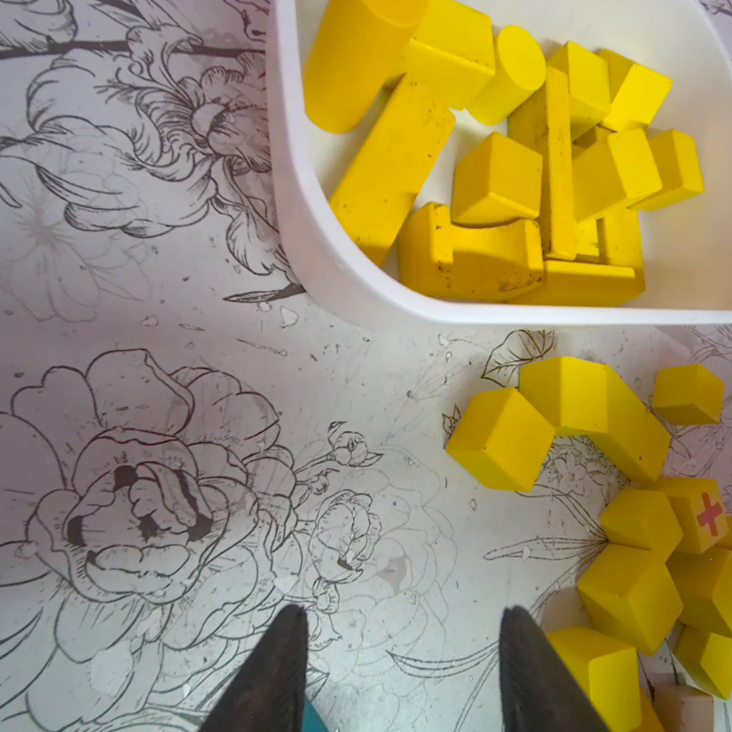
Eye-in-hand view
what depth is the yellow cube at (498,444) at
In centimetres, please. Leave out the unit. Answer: 18.9
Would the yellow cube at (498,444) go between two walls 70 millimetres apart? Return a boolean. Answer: true
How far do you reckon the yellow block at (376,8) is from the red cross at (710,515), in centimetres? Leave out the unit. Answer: 26.1
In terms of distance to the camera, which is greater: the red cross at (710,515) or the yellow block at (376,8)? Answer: red cross
